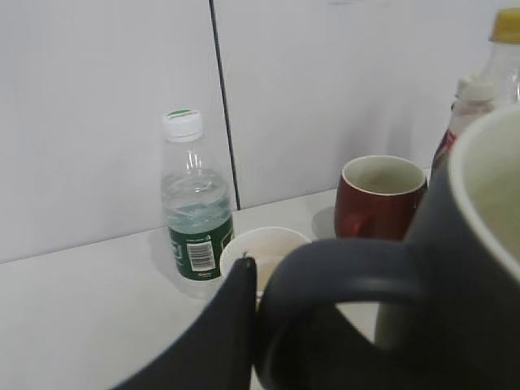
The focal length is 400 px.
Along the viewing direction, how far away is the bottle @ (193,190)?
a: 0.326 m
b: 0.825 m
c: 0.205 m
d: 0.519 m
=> a
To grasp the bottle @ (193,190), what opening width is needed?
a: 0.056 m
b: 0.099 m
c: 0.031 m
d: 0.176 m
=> a
